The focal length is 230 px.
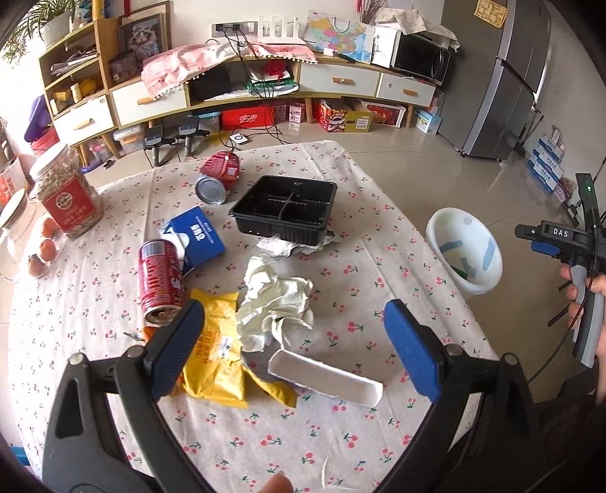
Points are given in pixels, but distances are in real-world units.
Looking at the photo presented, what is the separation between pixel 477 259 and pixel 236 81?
1290 mm

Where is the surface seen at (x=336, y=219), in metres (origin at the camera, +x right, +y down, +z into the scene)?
(0.063, -0.028, 0.338)

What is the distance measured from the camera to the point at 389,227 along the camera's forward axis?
0.342m

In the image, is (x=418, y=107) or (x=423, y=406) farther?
(x=418, y=107)

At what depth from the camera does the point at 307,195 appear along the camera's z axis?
0.341 metres

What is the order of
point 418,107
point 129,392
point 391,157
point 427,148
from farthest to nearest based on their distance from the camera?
1. point 418,107
2. point 427,148
3. point 391,157
4. point 129,392

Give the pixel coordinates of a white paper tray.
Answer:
(326, 379)

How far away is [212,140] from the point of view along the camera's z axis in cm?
106.3

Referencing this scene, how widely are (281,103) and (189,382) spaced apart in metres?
1.313

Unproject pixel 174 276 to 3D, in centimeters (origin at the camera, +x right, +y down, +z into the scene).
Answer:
(-12.8, 4.1, 22.5)

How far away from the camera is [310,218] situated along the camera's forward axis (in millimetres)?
301

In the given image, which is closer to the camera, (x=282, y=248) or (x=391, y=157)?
(x=282, y=248)

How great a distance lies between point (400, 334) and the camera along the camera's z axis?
89 mm

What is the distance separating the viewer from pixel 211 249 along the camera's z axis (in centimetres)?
27.2

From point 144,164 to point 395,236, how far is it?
113.0 centimetres

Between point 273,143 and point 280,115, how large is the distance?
0.906 feet

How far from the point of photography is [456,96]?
1107mm

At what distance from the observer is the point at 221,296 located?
0.243m

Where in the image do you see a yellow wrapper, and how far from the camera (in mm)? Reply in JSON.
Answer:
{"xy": [216, 364], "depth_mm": 198}

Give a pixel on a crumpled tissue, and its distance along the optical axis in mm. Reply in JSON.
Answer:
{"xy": [275, 303], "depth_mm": 212}
